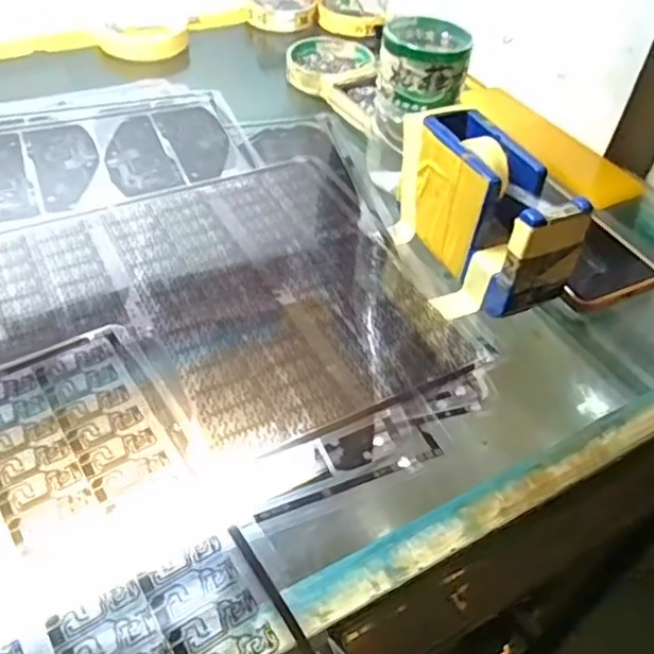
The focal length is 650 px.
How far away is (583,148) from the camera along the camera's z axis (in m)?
0.571

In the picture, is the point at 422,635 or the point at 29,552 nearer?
the point at 29,552

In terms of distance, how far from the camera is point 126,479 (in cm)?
31.3

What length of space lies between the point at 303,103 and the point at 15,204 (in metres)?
0.295

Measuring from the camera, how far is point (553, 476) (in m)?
0.339

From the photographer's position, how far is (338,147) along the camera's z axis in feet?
1.798

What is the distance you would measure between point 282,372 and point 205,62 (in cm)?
52.2

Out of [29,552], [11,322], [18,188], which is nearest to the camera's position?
[29,552]

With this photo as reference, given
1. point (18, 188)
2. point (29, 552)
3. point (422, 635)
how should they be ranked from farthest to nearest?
point (422, 635), point (18, 188), point (29, 552)

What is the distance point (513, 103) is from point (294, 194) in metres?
0.273

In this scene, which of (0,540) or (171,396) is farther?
(171,396)

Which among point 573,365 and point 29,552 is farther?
point 573,365

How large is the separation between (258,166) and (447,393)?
0.259 meters

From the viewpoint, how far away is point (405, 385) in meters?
0.364

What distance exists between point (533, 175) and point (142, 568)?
0.308 m

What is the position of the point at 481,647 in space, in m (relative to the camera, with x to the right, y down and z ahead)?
(0.246, 0.510, 1.033)

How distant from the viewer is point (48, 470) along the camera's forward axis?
31.4 cm

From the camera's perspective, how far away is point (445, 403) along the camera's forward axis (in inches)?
14.08

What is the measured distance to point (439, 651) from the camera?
1.031 meters

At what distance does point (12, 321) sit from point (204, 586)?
0.668 feet

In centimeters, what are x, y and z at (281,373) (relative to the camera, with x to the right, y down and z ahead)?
(-2.5, 2.6, 36.6)

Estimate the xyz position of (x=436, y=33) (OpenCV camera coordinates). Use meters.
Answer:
(0.080, -0.213, 0.471)

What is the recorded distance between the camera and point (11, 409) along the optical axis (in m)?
0.338
